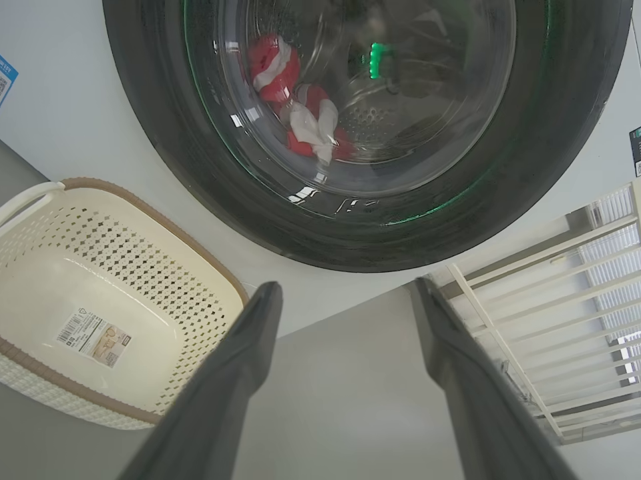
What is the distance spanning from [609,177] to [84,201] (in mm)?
607

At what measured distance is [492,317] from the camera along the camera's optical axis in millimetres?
1576

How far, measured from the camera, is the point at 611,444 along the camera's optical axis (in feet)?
6.031

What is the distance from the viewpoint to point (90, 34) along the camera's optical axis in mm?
353

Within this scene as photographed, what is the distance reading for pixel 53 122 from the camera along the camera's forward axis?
16.38 inches

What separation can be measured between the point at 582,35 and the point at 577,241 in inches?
54.81

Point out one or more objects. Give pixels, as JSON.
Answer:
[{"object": "green glint", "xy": [376, 61]}]

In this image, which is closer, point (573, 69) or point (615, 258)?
point (573, 69)

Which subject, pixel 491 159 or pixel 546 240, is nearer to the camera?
pixel 491 159

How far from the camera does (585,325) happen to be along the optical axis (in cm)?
148.9

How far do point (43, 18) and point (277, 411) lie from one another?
25.75 inches

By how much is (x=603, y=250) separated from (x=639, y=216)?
0.203 m

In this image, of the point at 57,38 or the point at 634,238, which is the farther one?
the point at 634,238

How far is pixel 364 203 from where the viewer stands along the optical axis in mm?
428

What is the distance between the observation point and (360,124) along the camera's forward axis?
437 mm

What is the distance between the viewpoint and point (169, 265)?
0.494 metres

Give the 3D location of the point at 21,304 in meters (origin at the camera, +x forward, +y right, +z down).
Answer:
(0.387, -0.336, 0.073)

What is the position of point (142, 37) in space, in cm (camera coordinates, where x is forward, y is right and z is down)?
(33.8, -17.2, -19.8)
